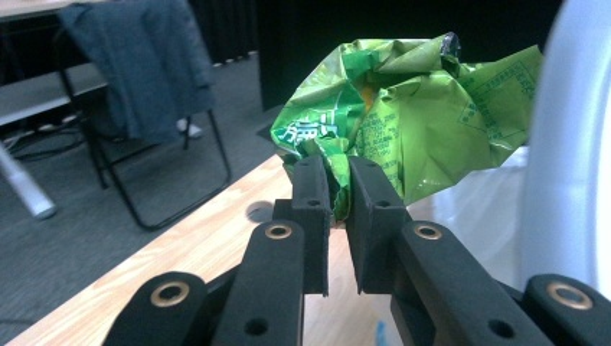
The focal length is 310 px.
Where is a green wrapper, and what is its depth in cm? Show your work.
Position in the image: (425, 113)
Edge pixels: (394, 41), (428, 194)
Apparent size = √((428 - 394)² + (194 - 41)²) = 157 px
Physical size ≈ 6.5 cm
Depth = focal length · physical size / apparent size = 310 · 6.5 / 157 = 12.8 cm
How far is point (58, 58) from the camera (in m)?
0.86
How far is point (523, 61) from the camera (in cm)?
10.6
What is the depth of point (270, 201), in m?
0.53
